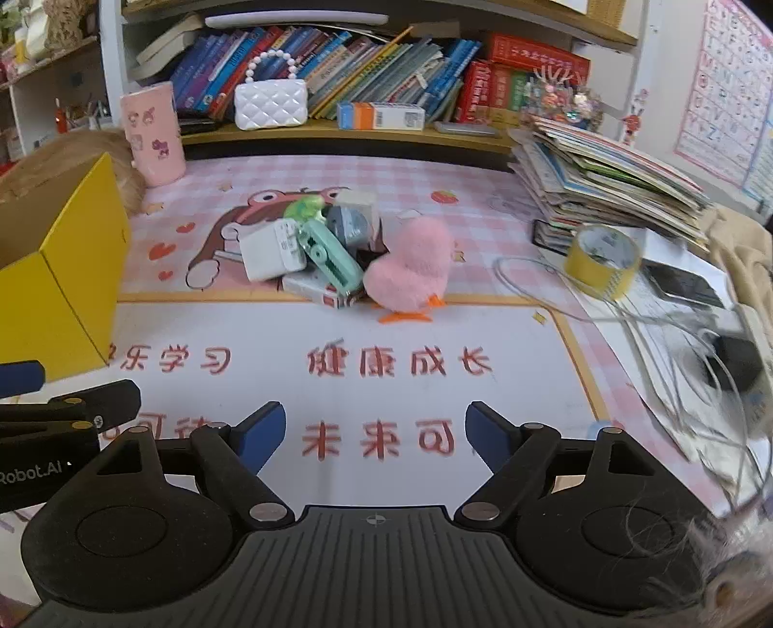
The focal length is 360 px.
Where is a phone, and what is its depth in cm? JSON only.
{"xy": [675, 284], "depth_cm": 34.6}
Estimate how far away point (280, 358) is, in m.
0.26
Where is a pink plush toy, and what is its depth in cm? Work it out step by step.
Location: (406, 280)
Edges: (371, 264), (448, 276)
Apparent size = sqrt((448 - 371)^2 + (276 - 264)^2) = 78 px
True size: about 5.8 cm
Depth = focal length * true size / apparent size = 360 * 5.8 / 78 = 26.8 cm
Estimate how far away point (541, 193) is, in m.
0.43
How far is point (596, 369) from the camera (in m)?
0.27
